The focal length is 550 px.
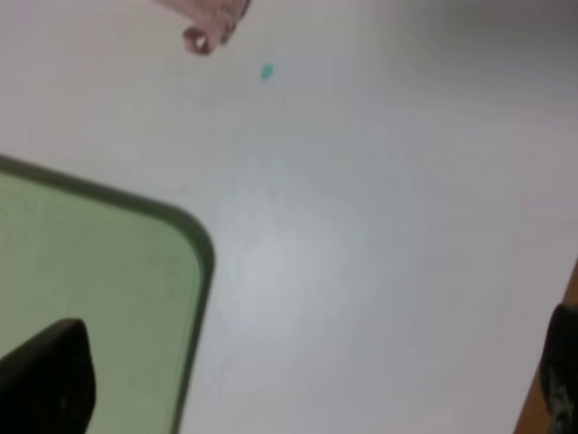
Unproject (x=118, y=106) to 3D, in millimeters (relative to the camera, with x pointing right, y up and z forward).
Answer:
(-102, 65, 334)

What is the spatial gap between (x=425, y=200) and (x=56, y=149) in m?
0.230

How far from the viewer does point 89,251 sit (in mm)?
362

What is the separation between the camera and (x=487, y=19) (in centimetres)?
28.1

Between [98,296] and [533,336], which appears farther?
[98,296]

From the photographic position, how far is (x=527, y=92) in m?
0.286

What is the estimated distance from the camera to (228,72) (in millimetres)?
315

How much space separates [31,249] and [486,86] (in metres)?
0.301

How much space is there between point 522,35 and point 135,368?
31.4 cm

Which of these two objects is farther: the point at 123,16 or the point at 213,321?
the point at 213,321

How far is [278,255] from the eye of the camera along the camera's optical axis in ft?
1.110

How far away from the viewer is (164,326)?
1.202ft

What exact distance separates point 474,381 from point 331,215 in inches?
5.21

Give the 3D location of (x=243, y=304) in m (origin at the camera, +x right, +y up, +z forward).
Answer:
(-0.029, -0.058, 0.352)

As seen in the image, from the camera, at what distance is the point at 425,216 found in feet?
1.027

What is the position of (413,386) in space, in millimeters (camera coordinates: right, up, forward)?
(78, -107, 344)

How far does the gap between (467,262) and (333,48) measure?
14.2cm

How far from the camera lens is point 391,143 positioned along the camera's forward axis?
306 mm

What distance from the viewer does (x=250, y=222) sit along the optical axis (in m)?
0.336

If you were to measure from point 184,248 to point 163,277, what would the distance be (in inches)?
1.02

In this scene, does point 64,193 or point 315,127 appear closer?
point 315,127
